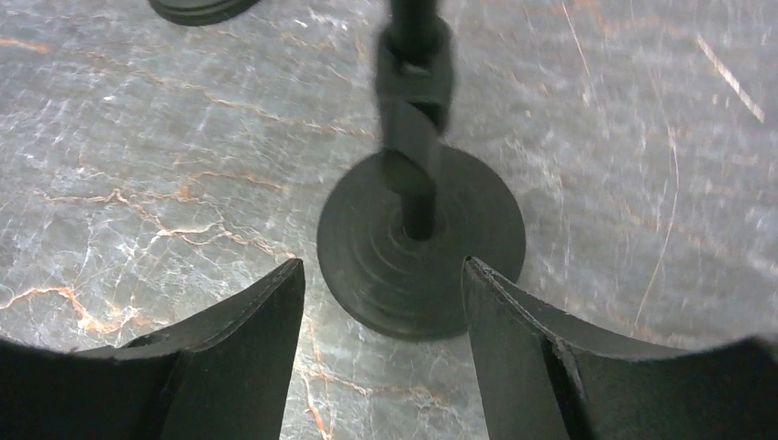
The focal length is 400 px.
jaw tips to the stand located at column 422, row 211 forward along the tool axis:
0.036 m.
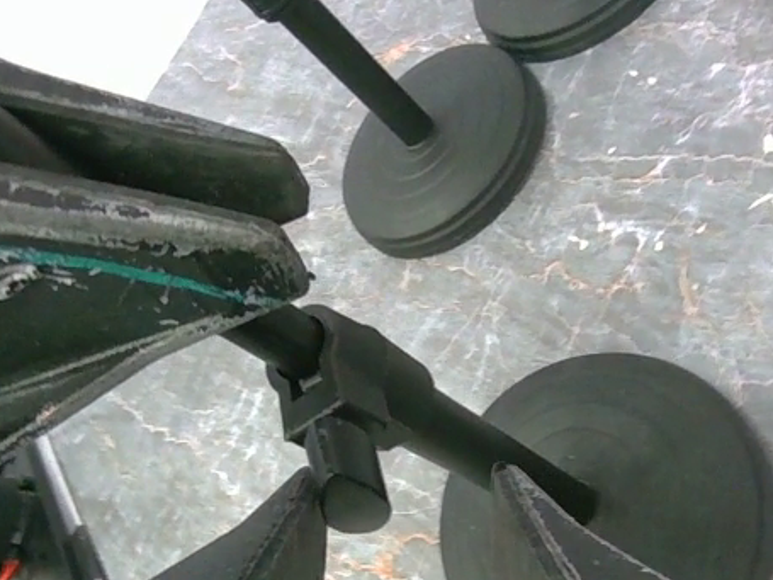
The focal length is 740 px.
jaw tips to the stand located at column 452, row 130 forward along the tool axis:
0.223 m.
